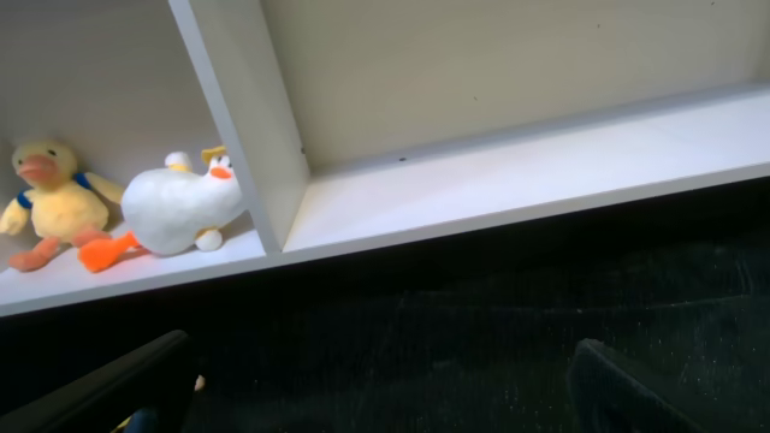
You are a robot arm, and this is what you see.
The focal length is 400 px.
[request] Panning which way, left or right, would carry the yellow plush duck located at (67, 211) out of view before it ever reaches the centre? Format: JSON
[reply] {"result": "right"}
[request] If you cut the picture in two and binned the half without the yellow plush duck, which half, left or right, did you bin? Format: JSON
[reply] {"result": "right"}
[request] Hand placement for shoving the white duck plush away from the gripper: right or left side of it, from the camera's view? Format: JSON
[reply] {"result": "right"}
